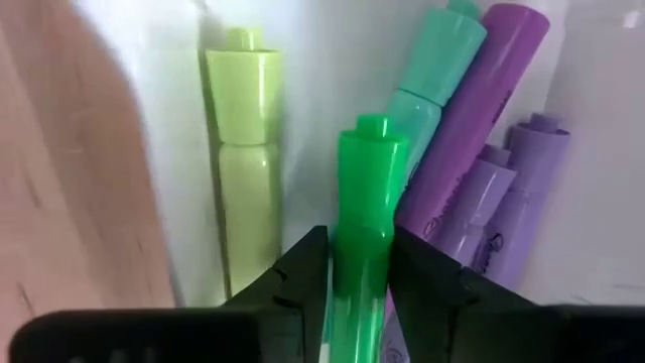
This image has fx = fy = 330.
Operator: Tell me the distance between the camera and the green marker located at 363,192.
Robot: approximately 0.085 m
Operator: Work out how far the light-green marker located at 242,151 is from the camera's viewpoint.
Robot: approximately 0.094 m
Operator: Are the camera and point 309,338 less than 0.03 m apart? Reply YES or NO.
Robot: NO
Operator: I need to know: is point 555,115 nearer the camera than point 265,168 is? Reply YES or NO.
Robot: NO
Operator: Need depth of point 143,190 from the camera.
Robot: approximately 0.103 m
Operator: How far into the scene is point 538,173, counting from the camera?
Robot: approximately 0.118 m
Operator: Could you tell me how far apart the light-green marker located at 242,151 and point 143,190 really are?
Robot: approximately 0.037 m
